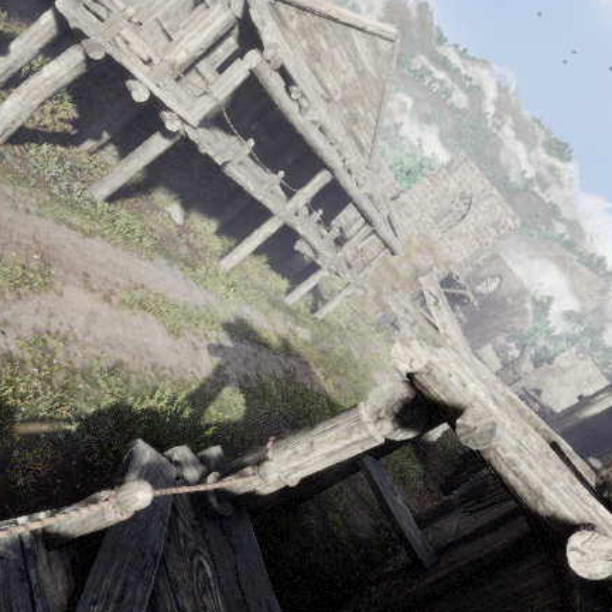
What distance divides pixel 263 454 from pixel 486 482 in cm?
987

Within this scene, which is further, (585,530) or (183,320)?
(183,320)

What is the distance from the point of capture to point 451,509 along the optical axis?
12.5 meters

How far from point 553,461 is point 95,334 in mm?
6974

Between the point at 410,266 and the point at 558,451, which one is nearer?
the point at 558,451

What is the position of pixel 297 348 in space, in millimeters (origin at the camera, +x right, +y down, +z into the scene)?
(-226, 1421, 15881)

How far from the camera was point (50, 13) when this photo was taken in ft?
31.9

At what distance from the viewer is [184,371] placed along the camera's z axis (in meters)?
9.31

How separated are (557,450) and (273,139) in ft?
41.2

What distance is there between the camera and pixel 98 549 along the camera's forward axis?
136 inches

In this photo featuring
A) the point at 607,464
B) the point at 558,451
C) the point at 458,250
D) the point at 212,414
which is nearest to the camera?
the point at 607,464

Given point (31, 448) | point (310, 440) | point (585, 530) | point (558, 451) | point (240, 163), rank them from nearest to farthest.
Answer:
point (585, 530), point (310, 440), point (558, 451), point (31, 448), point (240, 163)

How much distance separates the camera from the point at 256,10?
10495 millimetres

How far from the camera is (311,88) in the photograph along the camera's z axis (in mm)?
12280

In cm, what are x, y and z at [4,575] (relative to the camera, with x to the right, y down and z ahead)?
(-178, 160, 299)

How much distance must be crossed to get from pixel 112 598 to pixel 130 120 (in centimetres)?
1142

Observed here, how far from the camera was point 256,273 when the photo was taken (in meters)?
17.0

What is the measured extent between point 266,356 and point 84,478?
715 cm

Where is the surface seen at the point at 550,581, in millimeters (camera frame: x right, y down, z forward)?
(2341, 2613, 4266)

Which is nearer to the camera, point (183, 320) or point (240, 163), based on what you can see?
point (183, 320)

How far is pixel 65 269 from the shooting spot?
27.1ft

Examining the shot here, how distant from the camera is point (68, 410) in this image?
22.3 feet

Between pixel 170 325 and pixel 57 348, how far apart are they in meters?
2.99
